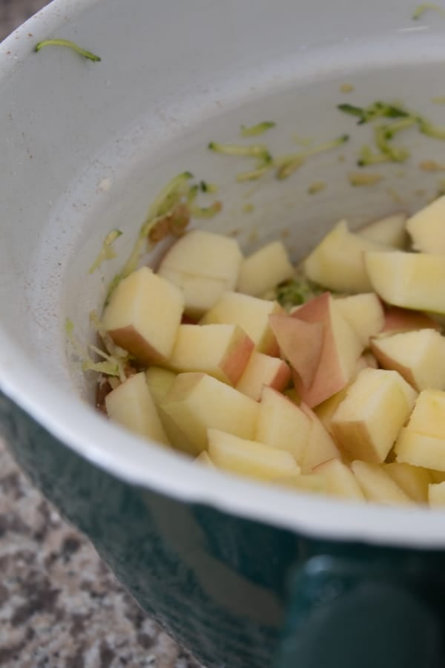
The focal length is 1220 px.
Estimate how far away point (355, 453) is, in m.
0.298
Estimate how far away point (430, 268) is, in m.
0.323
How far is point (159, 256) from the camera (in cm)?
33.0
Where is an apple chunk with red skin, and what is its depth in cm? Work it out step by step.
Pixel: (331, 350)
Edges: (323, 401), (329, 294)
Size in the image = sqrt((329 - 323)^2 + (401 - 294)^2) = 107 px
Actual size: about 2.8 cm
Depth = focal length * actual size / size in the image = 1220 * 2.8 / 107 = 31.9 cm
